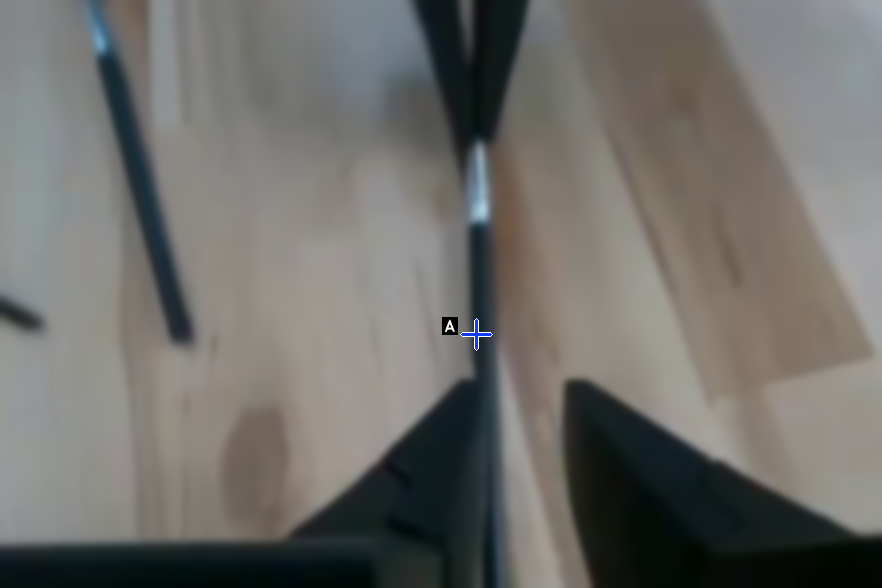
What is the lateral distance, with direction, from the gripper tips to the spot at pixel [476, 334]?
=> From here, 10 mm left.
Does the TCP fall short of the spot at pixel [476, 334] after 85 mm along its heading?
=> no
